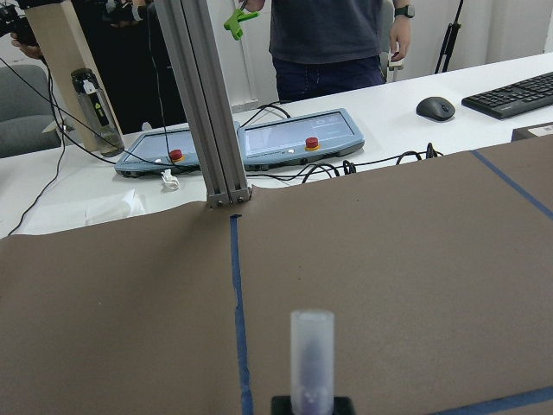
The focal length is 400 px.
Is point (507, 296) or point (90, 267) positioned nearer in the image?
point (507, 296)

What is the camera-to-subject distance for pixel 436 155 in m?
0.754

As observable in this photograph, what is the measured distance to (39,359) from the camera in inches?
16.94

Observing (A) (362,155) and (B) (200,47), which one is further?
(A) (362,155)

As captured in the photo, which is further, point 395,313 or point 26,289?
point 26,289

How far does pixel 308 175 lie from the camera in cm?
78.9

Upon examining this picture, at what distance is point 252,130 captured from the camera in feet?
3.476

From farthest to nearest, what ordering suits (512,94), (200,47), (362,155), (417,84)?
(417,84) > (512,94) > (362,155) > (200,47)

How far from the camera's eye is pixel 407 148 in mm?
921

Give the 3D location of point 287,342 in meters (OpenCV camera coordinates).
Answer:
(0.010, 0.137, 0.401)

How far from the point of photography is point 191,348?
1.353ft

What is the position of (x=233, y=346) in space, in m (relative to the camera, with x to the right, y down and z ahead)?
(-0.045, 0.143, 0.408)

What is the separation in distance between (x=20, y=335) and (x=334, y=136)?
0.732m

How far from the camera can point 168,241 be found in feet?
1.888

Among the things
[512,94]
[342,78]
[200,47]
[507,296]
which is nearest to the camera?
[507,296]

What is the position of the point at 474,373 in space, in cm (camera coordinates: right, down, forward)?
(17.1, 14.5, 34.6)

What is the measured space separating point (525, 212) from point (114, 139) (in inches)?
39.64

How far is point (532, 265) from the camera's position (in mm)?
437

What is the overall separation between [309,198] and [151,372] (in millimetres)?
330

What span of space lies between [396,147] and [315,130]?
19.9 centimetres

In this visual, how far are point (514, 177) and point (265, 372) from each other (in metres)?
0.454

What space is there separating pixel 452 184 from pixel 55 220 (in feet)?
2.659

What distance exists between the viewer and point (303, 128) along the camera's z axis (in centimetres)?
102.5
